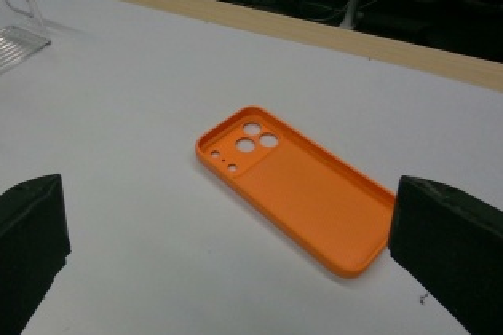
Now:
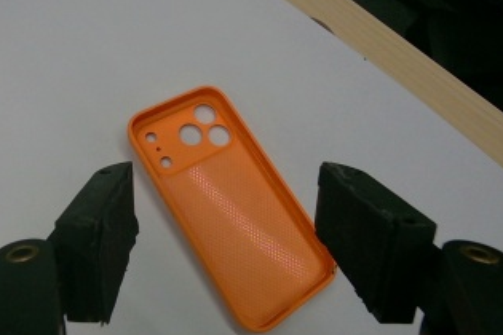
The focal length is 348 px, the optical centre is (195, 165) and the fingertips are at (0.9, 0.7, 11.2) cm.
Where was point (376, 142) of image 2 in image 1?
[404, 113]
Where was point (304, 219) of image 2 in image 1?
[368, 183]
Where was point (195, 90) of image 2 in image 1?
[239, 111]
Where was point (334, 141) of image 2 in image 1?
[367, 121]
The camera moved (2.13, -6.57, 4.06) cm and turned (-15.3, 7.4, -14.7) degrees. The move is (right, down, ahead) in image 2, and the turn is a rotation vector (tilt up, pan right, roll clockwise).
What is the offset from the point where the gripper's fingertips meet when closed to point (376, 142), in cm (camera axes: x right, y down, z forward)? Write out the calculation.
Same point in image 1: (404, 113)
Lens distortion: small
Corrected for the turn = (404, 113) rotated by (15.3, -7.4, 14.7) degrees = (374, 70)
Shift in y = 70 - 142 = -72 px
Pixels from centre = 70 - 165 = -95 px
Depth = (focal length * move down - pixels from centre * move ahead) / shift = (348 * (-6.57) - (-95) * 4.06) / (-72) = (-2286.36 - (-385.7)) / (-72) = -1900.66 / (-72) = 26.4 cm
Right of the camera = (x - centre x) * depth / focal length = (376 - 195) * 26.4 / 348 = 13.7 cm
Down from the camera = (y - centre y) * depth / focal length = (142 - 165) * 26.4 / 348 = -1.7 cm
From the fingertips = (right, down, depth) - fingertips = (13.7, -1.7, 26.4) - (0.9, 0.7, 11.2) = (12.8, -2.4, 15.2) cm
Is that point where the fingertips would close? no
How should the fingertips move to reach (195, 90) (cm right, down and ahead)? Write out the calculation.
Same point in image 1: (239, 111)
Lens distortion: small
Corrected for the turn = (239, 111) rotated by (15.3, -7.4, 14.7) degrees = (221, 20)
Shift in y = 20 - 90 = -70 px
Pixels from centre = 20 - 165 = -145 px
Depth = (focal length * move down - pixels from centre * move ahead) / shift = (348 * (-6.57) - (-145) * 4.06) / (-70) = (-2286.36 - (-588.7)) / (-70) = -1697.66 / (-70) = 24.3 cm
Right of the camera = (x - centre x) * depth / focal length = (195 - 195) * 24.3 / 348 = 0.0 cm
Down from the camera = (y - centre y) * depth / focal length = (90 - 165) * 24.3 / 348 = -5.2 cm
From the fingertips = (right, down, depth) - fingertips = (0.0, -5.2, 24.3) - (0.9, 0.7, 11.2) = (-0.9, -5.9, 13.1) cm
Is that point where the fingertips would close? no
